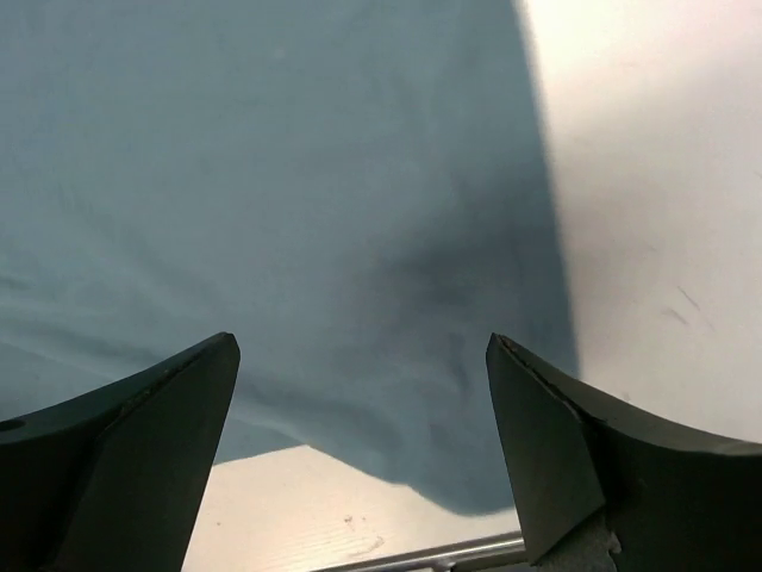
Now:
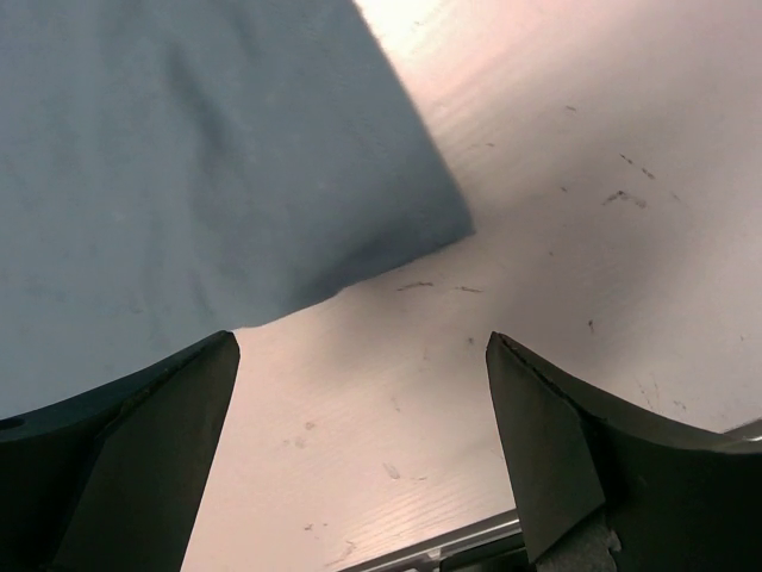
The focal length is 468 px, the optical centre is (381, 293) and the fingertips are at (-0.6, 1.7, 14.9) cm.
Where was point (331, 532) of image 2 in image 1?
[366, 526]
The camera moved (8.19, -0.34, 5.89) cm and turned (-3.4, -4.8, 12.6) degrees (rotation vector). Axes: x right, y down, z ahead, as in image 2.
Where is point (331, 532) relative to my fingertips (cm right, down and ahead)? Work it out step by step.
In image 1: (366, 526)
Lens distortion: small
Corrected for the turn = (366, 526) rotated by (3.4, 4.8, -12.6) degrees = (452, 487)
Disparity in x = 452 - 331 = 121 px
Pixels from centre = 452 - 381 = 71 px
Depth = (focal length * move right - pixels from centre * move ahead) / disparity = (468 * 8.19 - 71 * 5.89) / 121 = (3832.92 - 418.19) / 121 = 3414.73 / 121 = 28.2 cm
Right of the camera = (x - centre x) * depth / focal length = (331 - 381) * 28.2 / 468 = -3.0 cm
Down from the camera = (y - centre y) * depth / focal length = (532 - 293) * 28.2 / 468 = 14.4 cm
From the fingertips = (right, down, depth) - fingertips = (-3.0, 14.4, 28.2) - (-0.6, 1.7, 14.9) = (-2.4, 12.7, 13.3) cm
Between the fingers? no
